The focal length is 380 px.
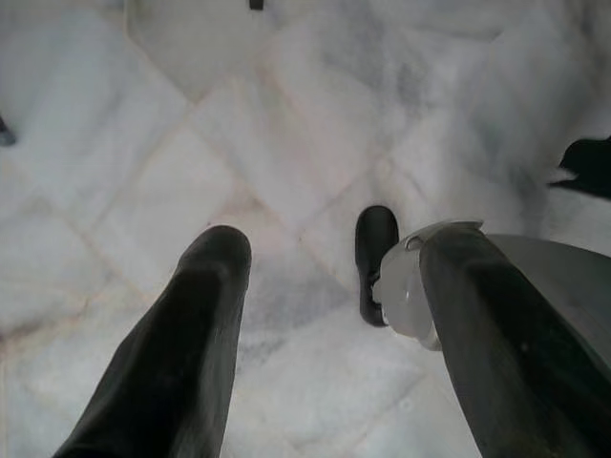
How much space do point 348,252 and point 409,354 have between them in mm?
186

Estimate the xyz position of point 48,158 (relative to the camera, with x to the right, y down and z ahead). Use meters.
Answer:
(-0.414, -0.118, 0.610)

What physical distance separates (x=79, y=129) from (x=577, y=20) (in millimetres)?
819

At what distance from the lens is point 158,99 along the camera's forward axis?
60.8 centimetres

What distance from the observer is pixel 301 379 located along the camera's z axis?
0.60m

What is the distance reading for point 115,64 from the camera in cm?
60.8

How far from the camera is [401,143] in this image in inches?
23.90

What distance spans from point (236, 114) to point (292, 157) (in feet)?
0.37

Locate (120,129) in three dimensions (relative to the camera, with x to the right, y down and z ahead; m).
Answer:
(-0.296, -0.165, 0.609)

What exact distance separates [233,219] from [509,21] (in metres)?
0.55

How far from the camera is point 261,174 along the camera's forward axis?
60.7cm

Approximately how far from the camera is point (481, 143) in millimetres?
608

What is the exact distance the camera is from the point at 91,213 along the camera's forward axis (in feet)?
2.00

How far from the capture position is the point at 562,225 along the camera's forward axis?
2.000 feet

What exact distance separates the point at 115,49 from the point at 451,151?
1.842 feet

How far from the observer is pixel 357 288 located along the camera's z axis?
60.4cm

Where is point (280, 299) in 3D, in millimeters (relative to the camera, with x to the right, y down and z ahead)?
(-40, 105, 604)

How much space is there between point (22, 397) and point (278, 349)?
1.373ft
